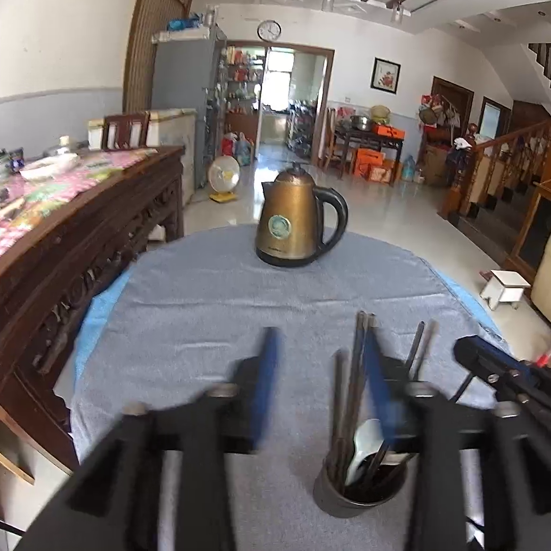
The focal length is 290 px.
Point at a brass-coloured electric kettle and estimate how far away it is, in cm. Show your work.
Location: (290, 228)
Endpoints: (297, 266), (308, 174)
Apparent size = sqrt((308 - 297)**2 + (266 - 174)**2) = 93 px
Real size ~ 21.5 cm
Depth = focal length * real size / apparent size = 290 * 21.5 / 93 = 67.0 cm
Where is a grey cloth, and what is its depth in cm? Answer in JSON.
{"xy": [193, 309], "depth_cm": 50.6}
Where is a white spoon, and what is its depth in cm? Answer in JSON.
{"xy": [369, 439], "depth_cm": 23.4}
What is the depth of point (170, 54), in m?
2.066
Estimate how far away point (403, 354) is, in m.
0.480
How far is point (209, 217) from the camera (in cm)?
228.5
